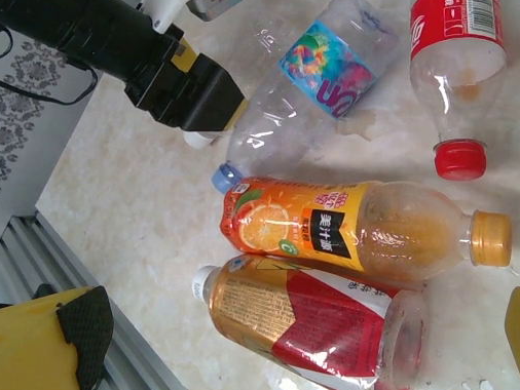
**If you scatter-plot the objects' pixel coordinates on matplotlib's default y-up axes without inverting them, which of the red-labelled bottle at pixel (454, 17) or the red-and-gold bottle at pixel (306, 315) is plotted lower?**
the red-labelled bottle

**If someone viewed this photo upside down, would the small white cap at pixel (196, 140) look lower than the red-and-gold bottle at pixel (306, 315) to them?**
yes

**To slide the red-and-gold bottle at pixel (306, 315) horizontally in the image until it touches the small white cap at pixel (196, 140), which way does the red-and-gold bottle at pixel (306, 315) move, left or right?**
left

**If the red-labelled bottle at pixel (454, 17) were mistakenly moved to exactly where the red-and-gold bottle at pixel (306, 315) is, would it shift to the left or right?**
left

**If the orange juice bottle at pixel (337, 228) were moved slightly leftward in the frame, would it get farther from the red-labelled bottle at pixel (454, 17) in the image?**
yes

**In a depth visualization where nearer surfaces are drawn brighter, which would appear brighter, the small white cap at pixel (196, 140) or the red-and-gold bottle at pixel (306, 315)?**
the red-and-gold bottle

